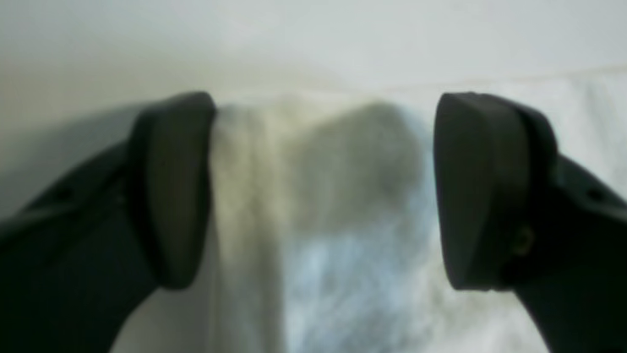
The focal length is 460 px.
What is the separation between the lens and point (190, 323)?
116 mm

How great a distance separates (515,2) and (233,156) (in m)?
0.087

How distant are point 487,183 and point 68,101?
10.1 centimetres

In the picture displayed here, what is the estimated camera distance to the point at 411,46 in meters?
0.119

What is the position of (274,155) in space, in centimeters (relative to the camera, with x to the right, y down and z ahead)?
(-1.0, -0.5, 11.7)

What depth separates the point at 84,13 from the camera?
0.387 ft

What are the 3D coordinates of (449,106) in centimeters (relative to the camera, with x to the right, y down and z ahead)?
(2.8, -1.4, 9.2)

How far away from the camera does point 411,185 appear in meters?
0.119

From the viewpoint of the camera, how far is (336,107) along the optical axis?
118mm

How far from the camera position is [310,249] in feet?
0.382

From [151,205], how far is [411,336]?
0.072m

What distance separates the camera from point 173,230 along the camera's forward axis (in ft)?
0.293

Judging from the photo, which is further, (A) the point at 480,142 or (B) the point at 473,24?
(B) the point at 473,24

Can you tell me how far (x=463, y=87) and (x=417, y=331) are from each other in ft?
0.211

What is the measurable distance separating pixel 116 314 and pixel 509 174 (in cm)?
7.2

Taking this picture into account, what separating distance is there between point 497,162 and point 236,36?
7.5cm

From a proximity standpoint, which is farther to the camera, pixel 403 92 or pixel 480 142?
pixel 403 92

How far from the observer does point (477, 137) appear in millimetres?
81

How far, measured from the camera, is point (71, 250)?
0.072 m

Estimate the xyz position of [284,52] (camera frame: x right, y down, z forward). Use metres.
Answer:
(-0.007, -0.032, 0.118)

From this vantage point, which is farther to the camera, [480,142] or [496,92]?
[496,92]
